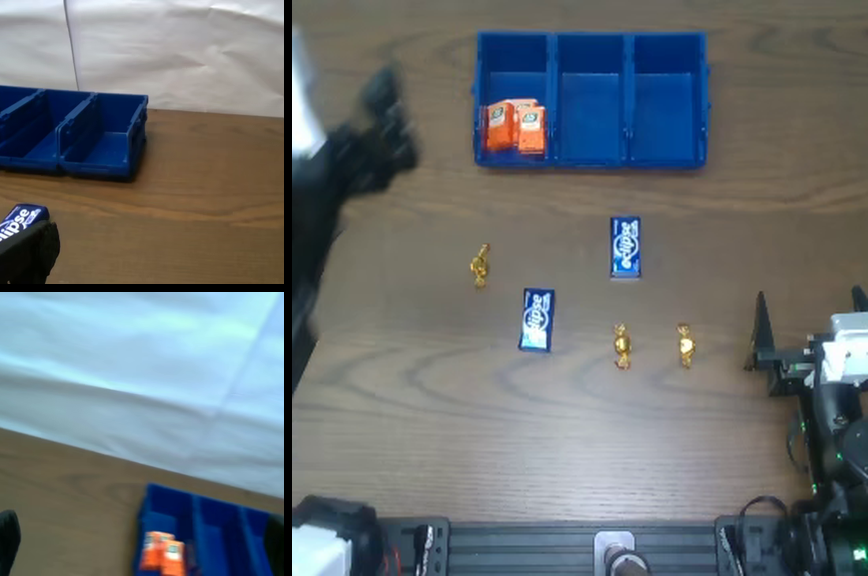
> Along the approach direction, how far is the tray near (107,129) past the fingertips?
14.9 in.
> Along the approach direction, how far is the blue candy near (13,225) past the fingertips?
4.8 in.
> Vertically, in the gripper's view, how far is the blue candy near (13,225) from the jaws' center line?
5.1 in down.
> Horizontal alignment with the blue candy near (13,225) requires moving which way, left or right?
Left.
> how much left or right till im lined up with the tray near (107,129)
5.9 in left.
